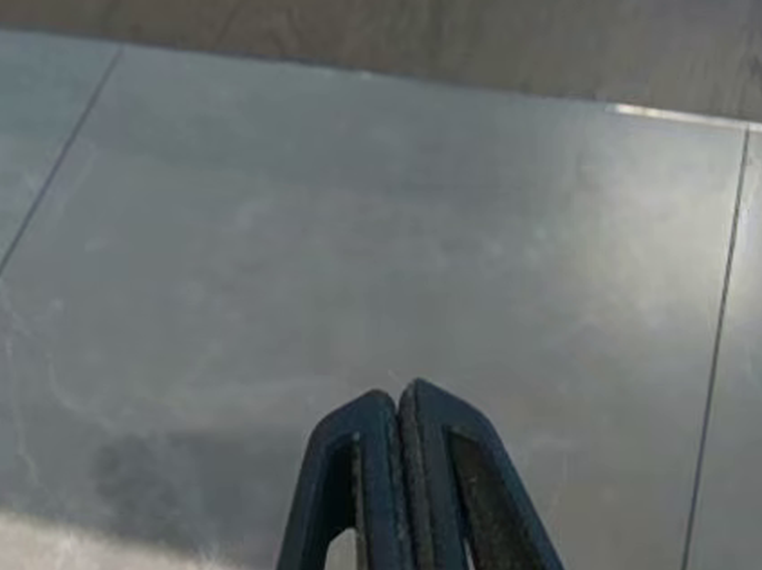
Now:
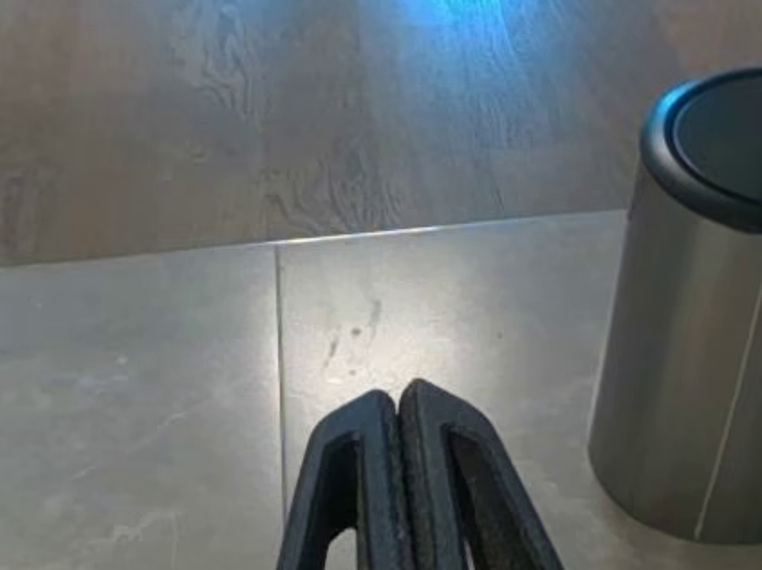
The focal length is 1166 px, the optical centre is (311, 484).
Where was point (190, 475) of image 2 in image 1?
[593, 400]
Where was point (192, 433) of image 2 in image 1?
[604, 348]
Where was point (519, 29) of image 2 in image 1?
out of view
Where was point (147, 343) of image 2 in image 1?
[570, 219]
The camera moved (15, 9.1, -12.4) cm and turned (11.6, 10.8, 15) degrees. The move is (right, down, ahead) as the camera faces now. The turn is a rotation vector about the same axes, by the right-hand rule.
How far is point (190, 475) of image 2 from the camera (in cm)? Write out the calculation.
Match in image 1: (593, 400)
Lens distortion: small
With the camera's turn undone = (593, 400) rotated by (-11.6, -10.8, -15) degrees = (370, 594)
Shift in x = 370 − 190 = 180 px
Pixels from centre = 370 − 311 = 59 px
Depth = (focal length × move right − pixels from centre × move ahead) ÷ shift = (1166 × 15 − 59 × (-12.4)) ÷ 180 = (17490 − (-731.6)) ÷ 180 = 18221.6 ÷ 180 = 101.2 cm
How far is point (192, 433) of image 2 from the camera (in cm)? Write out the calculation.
Match in image 1: (604, 348)
Lens distortion: small
With the camera's turn undone = (604, 348) rotated by (-11.6, -10.8, -15) degrees = (366, 543)
Shift in x = 366 − 192 = 174 px
Pixels from centre = 366 − 311 = 55 px
Depth = (focal length × move right − pixels from centre × move ahead) ÷ shift = (1166 × 15 − 55 × (-12.4)) ÷ 174 = (17490 − (-682)) ÷ 174 = 18172 ÷ 174 = 104.4 cm
